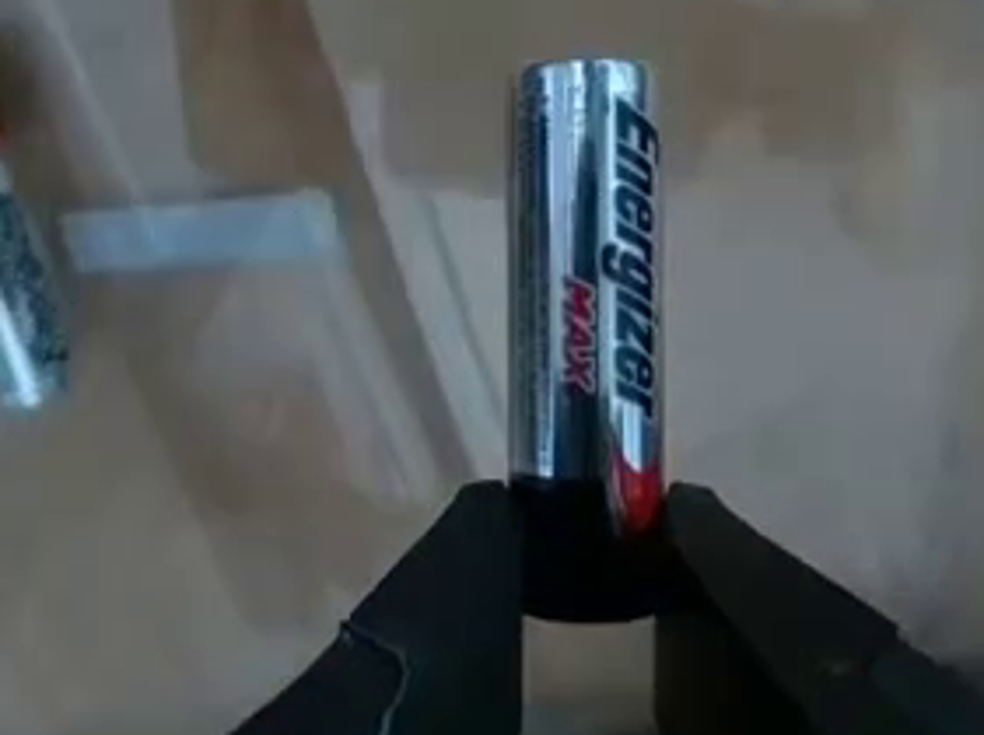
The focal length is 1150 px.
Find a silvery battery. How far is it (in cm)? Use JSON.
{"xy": [586, 260], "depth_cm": 9.7}
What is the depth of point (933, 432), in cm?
17.0
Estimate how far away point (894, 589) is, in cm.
18.2
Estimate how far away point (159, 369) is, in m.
0.172
